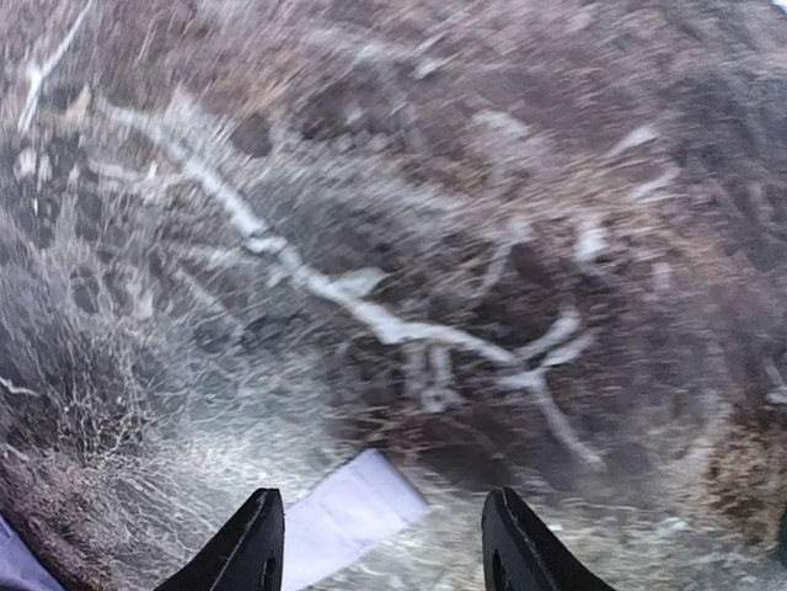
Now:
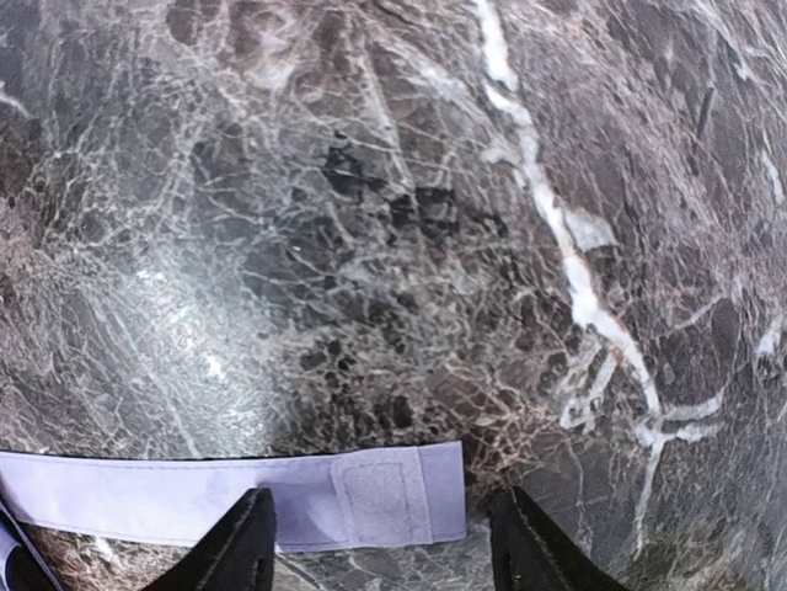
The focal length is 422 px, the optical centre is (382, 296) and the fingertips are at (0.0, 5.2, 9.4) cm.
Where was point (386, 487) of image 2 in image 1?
[350, 498]
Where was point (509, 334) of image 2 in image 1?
[353, 376]
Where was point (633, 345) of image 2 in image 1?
[450, 329]
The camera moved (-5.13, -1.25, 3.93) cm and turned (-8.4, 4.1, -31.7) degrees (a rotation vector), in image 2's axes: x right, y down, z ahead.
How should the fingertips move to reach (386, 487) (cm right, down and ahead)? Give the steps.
Match in image 1: (350, 498)
Lens distortion: too large to triangulate
Estimated depth ≈ 9.4 cm
Right of the camera ≈ 0.1 cm
Down from the camera ≈ 4.5 cm
From the fingertips = (right, down, depth) - fingertips = (0.1, 4.5, 9.4) - (0.0, 5.2, 9.4) = (0.1, -0.7, 0.0) cm
Between the fingers? yes
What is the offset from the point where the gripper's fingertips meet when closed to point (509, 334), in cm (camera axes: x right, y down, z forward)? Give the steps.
Match in image 1: (353, 376)
Lens distortion: small
Corrected for the turn = (353, 376) rotated by (8.4, -4.1, 31.7) degrees = (303, 282)
Parallax in x = 303 - 509 = -206 px
Pixels from centre = 303 - 382 = -79 px
Depth = (focal length · move right - pixels from centre · move ahead) / parallax = (422 · (-5.13) - (-79) · 3.93) / (-206) = (-2164.86 - (-310.47)) / (-206) = -1854.39 / (-206) = 9.0 cm
Right of the camera = (x - centre x) · depth / focal length = (509 - 382) · 9.0 / 422 = 2.7 cm
Down from the camera = (y - centre y) · depth / focal length = (334 - 296) · 9.0 / 422 = 0.8 cm
From the fingertips = (right, down, depth) - fingertips = (2.7, 0.8, 9.0) - (0.0, 5.2, 9.4) = (2.7, -4.4, -0.4) cm
Between the fingers? no
